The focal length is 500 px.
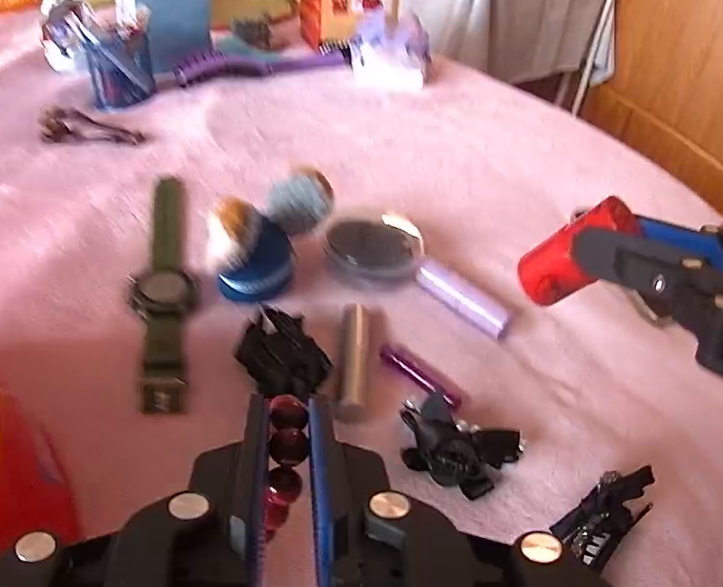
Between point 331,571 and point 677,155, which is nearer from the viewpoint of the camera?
point 331,571

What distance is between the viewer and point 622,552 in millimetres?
210

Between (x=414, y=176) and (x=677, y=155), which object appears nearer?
(x=414, y=176)

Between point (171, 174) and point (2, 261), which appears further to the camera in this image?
point (171, 174)

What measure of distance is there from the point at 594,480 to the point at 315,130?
0.430 metres

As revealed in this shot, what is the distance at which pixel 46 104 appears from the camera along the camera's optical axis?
1.625 ft

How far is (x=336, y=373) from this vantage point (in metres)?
0.284

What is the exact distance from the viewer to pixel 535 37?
1217 millimetres

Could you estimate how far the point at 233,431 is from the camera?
241mm

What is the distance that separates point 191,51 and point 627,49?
155.0 cm

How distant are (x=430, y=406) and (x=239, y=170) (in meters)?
0.290

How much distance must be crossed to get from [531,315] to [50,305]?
1.100 ft

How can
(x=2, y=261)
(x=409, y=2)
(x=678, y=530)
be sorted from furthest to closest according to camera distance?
(x=409, y=2), (x=2, y=261), (x=678, y=530)

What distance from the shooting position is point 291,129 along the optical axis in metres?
0.506

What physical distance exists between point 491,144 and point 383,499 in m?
0.526

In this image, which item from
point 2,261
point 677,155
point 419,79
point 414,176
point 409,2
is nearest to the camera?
point 2,261

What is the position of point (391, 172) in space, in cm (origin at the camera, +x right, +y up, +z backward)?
(3.1, 11.6, -46.8)

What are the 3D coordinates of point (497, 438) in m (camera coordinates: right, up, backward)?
(0.072, -0.074, -0.241)

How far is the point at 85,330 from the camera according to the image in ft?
0.872

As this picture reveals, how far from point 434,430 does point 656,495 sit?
152 millimetres

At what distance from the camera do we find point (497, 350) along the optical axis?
320 mm

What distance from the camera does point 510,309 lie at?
1.152ft

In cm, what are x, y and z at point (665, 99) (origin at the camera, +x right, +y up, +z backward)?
(109.6, 66.1, -139.5)
